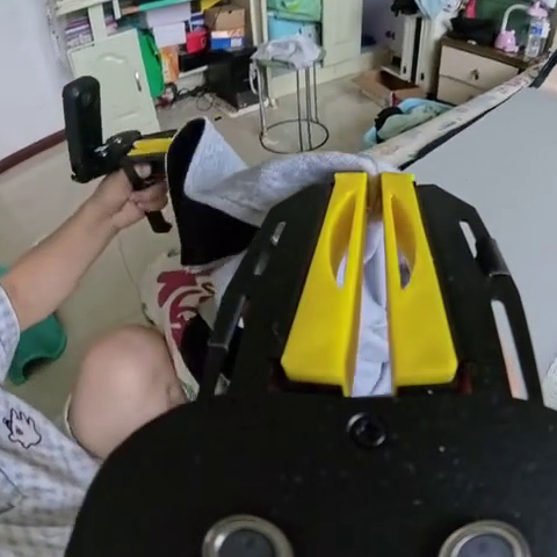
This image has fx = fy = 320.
Along the camera's viewing axis, the spot at column 283, row 19 is 2.04m out.
The spot at column 188, row 111 lies at roughly 2.40m from the camera.
The distance from the camera to the spot at column 493, row 171 is 0.71m.
The vector from the spot at column 188, row 111 to the spot at column 283, row 19 has a length of 1.08m.
The spot at column 107, row 293 is at a depth of 1.42m.
Seen from the camera, the spot at column 346, row 44 lies at a depth of 2.33m.
